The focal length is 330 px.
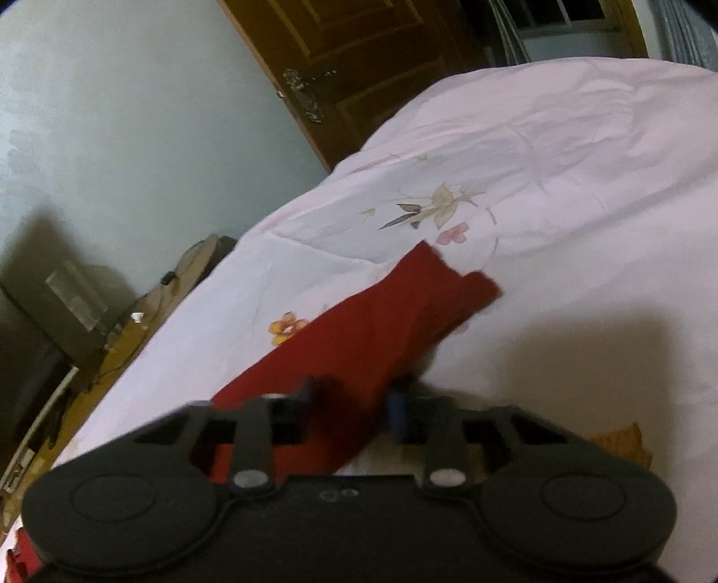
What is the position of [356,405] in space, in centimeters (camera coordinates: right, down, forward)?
(0.5, 4.1, 13.4)

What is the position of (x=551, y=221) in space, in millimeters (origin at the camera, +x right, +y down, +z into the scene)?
(130, -53, 176)

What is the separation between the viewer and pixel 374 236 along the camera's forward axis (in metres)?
0.27

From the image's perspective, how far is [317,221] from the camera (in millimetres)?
347

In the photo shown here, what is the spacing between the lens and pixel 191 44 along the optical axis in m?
0.77

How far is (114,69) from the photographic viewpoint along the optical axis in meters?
0.66

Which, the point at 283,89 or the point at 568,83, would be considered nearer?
the point at 568,83

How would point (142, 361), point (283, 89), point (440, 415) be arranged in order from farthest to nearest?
point (283, 89), point (142, 361), point (440, 415)

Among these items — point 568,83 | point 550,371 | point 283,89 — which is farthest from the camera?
point 283,89

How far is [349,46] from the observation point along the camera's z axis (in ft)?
2.96

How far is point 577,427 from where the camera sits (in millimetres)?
97

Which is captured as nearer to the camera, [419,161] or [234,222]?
[419,161]

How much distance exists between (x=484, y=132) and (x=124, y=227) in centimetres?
102.2

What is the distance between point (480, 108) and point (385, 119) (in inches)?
34.06

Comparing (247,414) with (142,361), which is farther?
(142,361)

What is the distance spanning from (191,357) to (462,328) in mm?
238

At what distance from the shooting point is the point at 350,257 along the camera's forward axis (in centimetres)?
26.2

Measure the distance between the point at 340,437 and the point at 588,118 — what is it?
317 mm

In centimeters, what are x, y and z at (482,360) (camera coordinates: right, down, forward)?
(6.3, 2.5, 14.2)

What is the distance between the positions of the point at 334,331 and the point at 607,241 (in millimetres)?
163

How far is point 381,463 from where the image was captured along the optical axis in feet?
0.39

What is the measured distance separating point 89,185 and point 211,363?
0.95 meters

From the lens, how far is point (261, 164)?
1.05m
